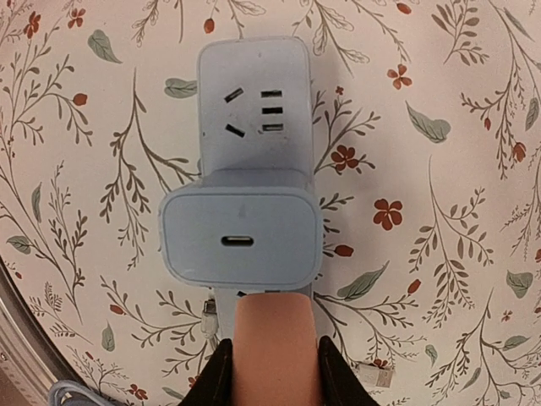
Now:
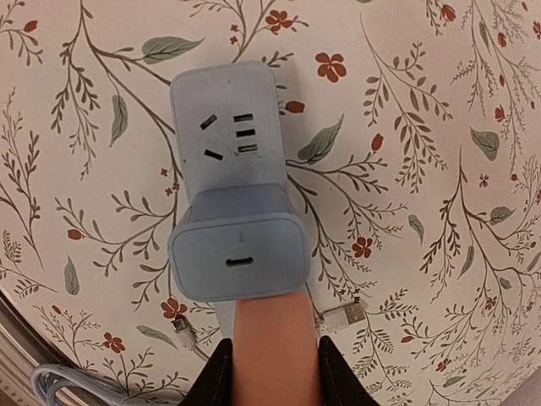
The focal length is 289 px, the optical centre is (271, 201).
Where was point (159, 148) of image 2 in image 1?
hidden
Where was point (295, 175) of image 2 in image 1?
[331, 308]
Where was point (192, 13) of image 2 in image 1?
hidden
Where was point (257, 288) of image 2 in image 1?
moved
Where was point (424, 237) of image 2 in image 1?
[436, 361]
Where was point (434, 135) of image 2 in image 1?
[470, 280]
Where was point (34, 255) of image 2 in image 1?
[74, 311]
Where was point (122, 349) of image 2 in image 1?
[145, 398]
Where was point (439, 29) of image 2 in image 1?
[505, 171]
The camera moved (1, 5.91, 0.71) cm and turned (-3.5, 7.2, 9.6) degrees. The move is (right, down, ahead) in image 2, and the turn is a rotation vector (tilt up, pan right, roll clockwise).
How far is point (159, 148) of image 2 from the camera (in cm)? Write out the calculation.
Match in image 1: hidden, so can't triangulate
Depth ≈ 13.9 cm
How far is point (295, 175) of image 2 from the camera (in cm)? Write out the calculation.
Match in image 1: (331, 308)
Lens distortion: too large to triangulate
Depth ≈ 15.0 cm
